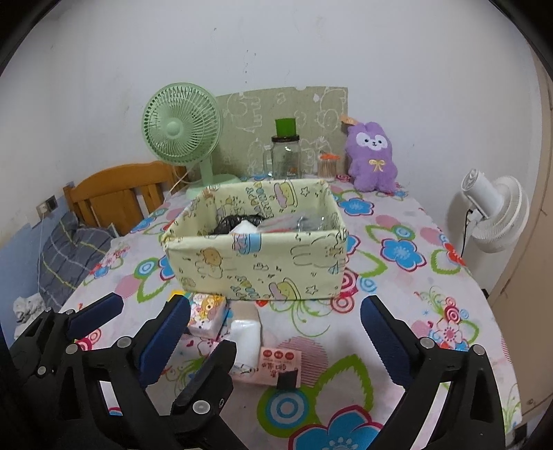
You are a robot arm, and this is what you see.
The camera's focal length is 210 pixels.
Question: Quick one: depth of the spot at pixel [287, 156] in inches? Reply in plain English.
Answer: The spot at pixel [287, 156] lies at roughly 19.5 inches from the camera.

Question: How far apart, point to point, are the spot at pixel [287, 156] and the spot at pixel [123, 180] in inches? Reply in plain English.
Answer: The actual distance between the spot at pixel [287, 156] and the spot at pixel [123, 180] is close to 27.9 inches.

Question: In terms of distance from the camera, by what margin does the spot at pixel [347, 161] exceed the spot at pixel [173, 273] in inches? Reply in plain English.
Answer: The range offset of the spot at pixel [347, 161] beyond the spot at pixel [173, 273] is 12.0 inches.

